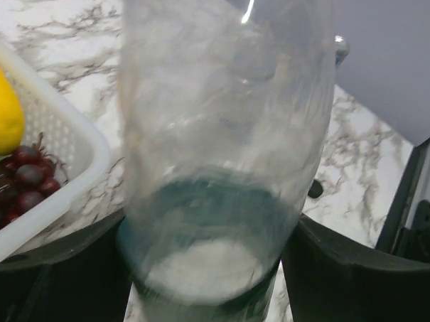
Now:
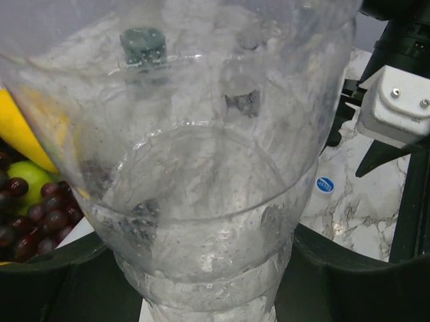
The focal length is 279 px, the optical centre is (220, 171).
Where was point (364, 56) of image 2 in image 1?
[363, 113]
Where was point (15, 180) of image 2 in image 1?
out of view
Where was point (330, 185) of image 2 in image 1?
hidden
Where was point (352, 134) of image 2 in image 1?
[333, 190]
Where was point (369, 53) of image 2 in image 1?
[367, 110]
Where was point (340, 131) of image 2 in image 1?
[322, 183]
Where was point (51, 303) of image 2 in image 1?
on the gripper
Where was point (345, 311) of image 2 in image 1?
on the gripper
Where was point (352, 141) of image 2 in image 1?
[332, 197]
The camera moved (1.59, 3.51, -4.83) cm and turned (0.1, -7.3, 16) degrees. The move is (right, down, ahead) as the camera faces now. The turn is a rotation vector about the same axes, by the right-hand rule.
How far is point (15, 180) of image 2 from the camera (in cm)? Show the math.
Match in image 1: out of view, so can't triangulate
Depth ≈ 27.9 cm
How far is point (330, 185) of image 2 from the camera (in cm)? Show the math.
Match in image 1: hidden, so can't triangulate
Depth ≈ 39.5 cm
